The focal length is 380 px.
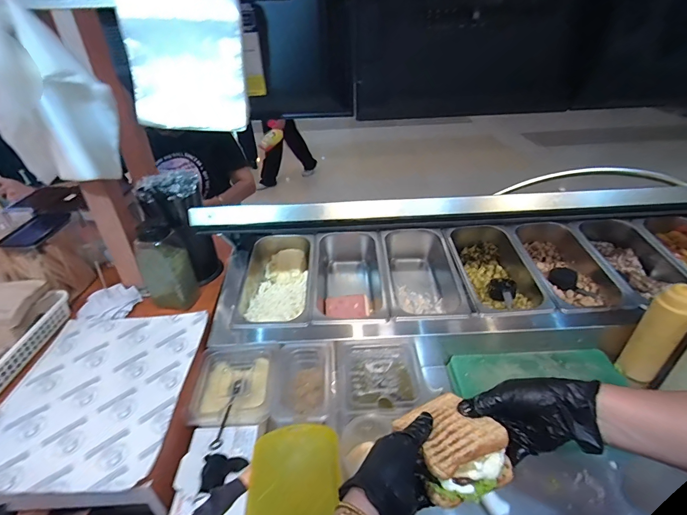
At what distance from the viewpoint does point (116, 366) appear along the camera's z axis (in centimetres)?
71.7

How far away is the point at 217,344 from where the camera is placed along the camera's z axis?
785mm

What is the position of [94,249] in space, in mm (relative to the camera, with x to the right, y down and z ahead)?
(-649, -20, 975)

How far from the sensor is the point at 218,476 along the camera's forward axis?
1.946ft

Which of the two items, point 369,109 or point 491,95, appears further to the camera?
point 491,95

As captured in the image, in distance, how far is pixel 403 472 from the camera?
14.06 inches

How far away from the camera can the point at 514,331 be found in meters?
0.816

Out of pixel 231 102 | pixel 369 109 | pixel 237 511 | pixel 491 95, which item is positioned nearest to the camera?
pixel 237 511

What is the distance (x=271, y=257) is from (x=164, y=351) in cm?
39.4

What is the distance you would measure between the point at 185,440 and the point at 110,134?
0.579 metres

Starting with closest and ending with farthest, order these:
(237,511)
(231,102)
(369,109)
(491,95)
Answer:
(237,511)
(231,102)
(369,109)
(491,95)

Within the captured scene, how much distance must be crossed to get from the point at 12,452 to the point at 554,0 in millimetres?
1111

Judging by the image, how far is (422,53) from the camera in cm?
71.1

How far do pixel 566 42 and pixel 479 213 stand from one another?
1.046 feet

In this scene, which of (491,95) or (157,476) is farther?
(491,95)

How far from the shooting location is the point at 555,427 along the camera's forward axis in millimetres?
408

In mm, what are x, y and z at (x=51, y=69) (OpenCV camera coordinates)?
(-463, -298, 595)

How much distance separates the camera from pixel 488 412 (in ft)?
1.413

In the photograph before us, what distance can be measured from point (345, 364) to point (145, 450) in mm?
367

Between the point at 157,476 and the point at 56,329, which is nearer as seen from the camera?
the point at 157,476

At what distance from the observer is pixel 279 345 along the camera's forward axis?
78.2cm

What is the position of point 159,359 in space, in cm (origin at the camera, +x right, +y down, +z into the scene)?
(-35.8, 19.9, 72.8)

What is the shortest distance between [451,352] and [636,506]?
0.378 meters
